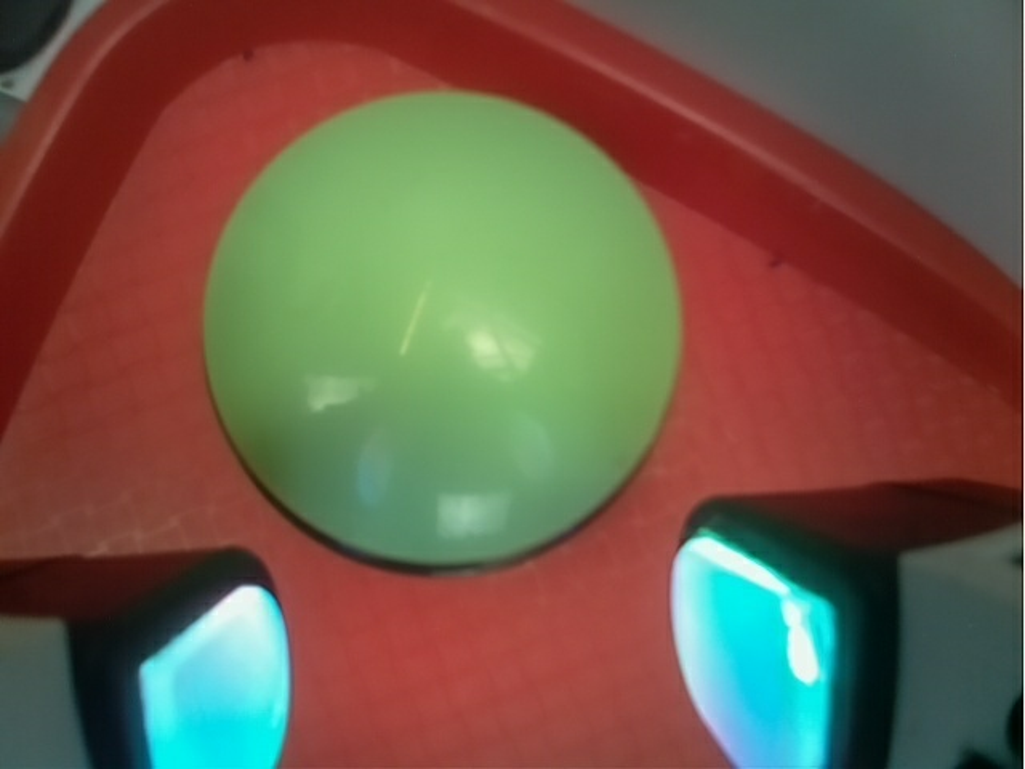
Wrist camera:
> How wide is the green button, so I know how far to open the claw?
Probably around 3in.
